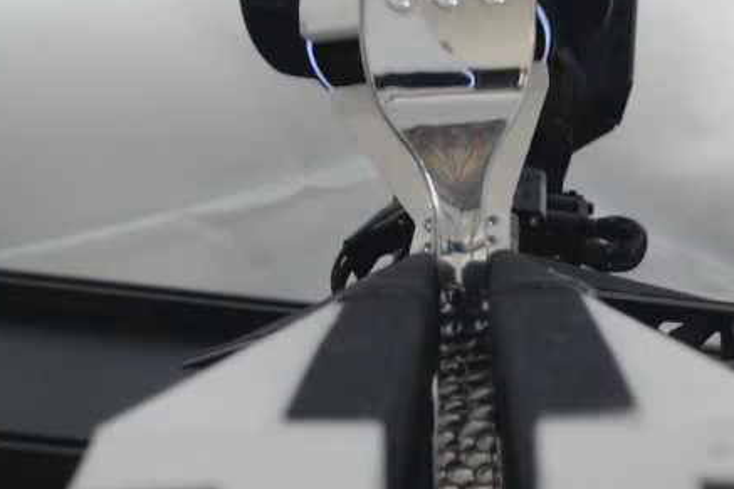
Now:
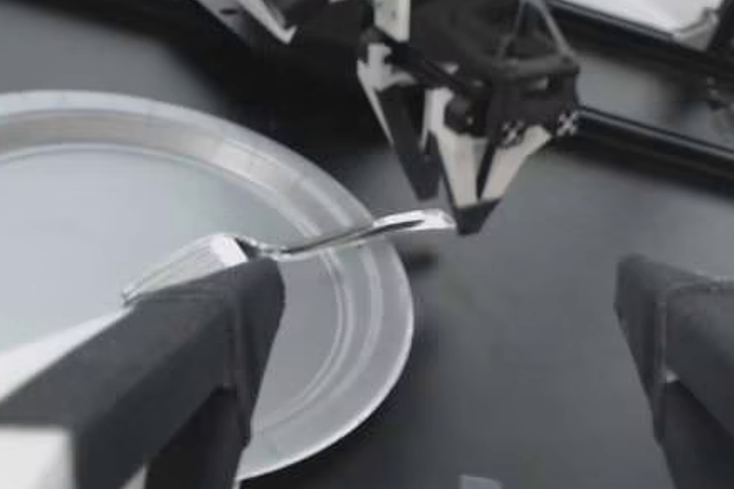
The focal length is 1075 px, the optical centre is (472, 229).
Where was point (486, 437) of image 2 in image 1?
out of view
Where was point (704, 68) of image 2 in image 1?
out of view
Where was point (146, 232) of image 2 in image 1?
out of view
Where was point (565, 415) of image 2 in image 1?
out of view
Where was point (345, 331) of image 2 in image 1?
out of view
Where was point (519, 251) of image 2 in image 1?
out of view
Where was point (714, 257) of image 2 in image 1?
out of view
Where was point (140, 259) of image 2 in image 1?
out of view
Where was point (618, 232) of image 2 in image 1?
out of view
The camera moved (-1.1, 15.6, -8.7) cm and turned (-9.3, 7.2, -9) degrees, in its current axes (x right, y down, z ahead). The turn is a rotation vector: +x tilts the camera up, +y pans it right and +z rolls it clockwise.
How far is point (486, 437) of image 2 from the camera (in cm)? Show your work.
In image 1: out of view, so can't triangulate
Estimated depth ≈ 47.6 cm
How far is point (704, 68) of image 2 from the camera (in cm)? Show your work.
In image 1: out of view, so can't triangulate
Estimated depth ≈ 84.4 cm
